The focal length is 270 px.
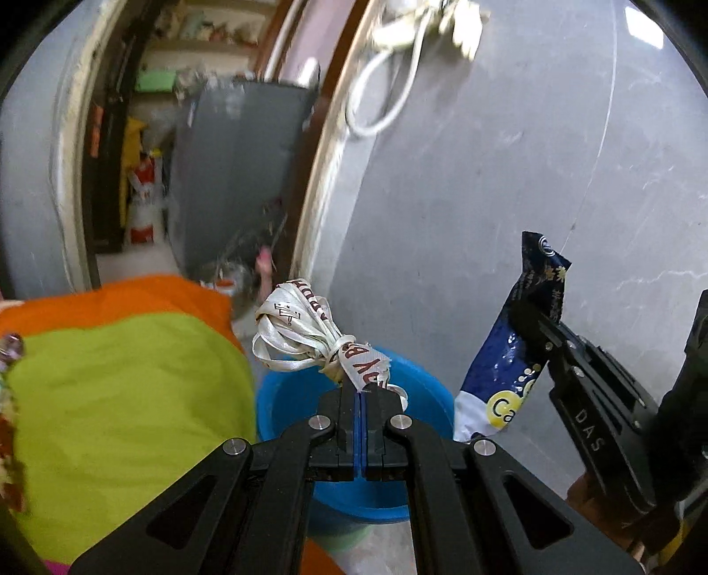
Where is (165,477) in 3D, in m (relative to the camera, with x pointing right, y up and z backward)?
(-0.108, -0.102, -0.099)

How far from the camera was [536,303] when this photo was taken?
13.5cm

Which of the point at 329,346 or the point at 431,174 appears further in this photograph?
the point at 431,174

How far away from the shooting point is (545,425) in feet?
1.464

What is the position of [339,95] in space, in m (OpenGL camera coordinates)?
(-0.046, 0.567, -0.602)

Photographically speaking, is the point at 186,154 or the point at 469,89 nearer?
the point at 469,89

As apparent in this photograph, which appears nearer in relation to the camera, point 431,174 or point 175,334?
point 175,334

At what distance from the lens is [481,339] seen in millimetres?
569

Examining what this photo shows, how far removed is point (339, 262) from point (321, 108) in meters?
0.518

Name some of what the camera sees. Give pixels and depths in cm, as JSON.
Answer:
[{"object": "knotted white ribbon", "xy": [301, 327], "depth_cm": 13.0}]

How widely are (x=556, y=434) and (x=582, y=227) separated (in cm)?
44.0

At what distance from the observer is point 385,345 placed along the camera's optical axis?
2.671 ft

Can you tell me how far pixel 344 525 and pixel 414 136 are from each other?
0.784m

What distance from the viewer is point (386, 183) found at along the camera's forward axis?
71.6 cm

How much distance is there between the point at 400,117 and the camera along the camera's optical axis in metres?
0.630

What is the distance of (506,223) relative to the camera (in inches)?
19.13

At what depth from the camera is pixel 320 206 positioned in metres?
0.772

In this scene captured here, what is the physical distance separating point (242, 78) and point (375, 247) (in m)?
0.775
